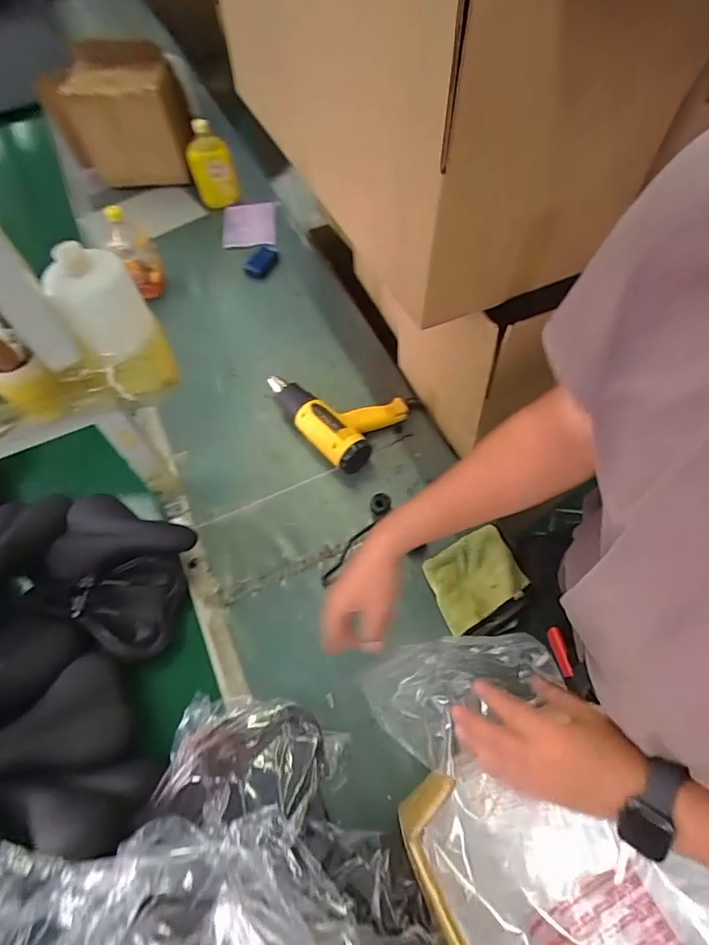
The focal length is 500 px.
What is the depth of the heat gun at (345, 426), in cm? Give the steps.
Edge pixels: (267, 379), (419, 405)
Real size: about 31.1 cm
Size in pixels = sqrt((419 - 267)^2 + (405 - 379)^2) = 154 px
Distance = focal length * real size / size in pixels = 500 * 31.1 / 154 = 101.0 cm
